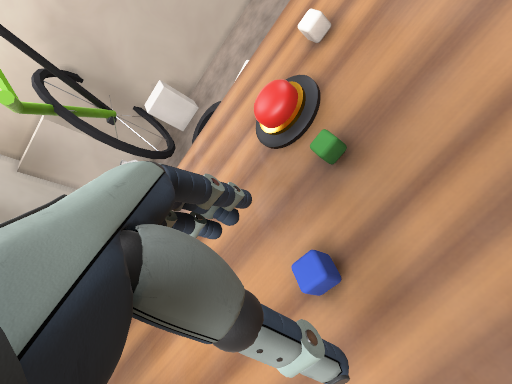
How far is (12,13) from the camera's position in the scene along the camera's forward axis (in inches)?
68.77

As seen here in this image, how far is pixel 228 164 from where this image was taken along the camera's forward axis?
0.30 meters

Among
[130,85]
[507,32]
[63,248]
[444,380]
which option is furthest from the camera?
[130,85]

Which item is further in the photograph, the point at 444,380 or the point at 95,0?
the point at 95,0

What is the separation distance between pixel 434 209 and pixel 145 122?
253.2 cm

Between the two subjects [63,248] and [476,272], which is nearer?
[63,248]

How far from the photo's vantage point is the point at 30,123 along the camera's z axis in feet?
6.90

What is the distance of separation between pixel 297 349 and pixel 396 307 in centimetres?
8.2

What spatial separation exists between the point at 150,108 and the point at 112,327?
224.4cm

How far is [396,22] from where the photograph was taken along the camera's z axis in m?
0.21

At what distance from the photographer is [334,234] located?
19.4 centimetres

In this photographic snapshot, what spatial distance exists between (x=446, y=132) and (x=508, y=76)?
37 mm

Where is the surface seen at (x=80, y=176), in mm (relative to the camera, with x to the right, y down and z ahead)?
(-1332, -118, 2311)

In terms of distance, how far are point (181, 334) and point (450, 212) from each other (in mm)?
139

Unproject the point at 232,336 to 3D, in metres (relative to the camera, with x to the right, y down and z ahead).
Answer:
(-0.007, 0.042, 0.088)

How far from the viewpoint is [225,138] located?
0.32 metres

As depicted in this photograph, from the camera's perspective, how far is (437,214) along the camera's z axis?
6.14 inches

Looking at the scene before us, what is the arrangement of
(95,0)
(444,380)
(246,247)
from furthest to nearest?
(95,0) > (246,247) > (444,380)

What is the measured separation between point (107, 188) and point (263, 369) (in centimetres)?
16.9

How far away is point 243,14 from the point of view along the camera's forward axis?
2.23 metres

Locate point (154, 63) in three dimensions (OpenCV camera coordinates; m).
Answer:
(-0.734, -0.930, 2.204)

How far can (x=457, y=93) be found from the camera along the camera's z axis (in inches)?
6.62

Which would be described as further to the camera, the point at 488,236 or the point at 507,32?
the point at 507,32
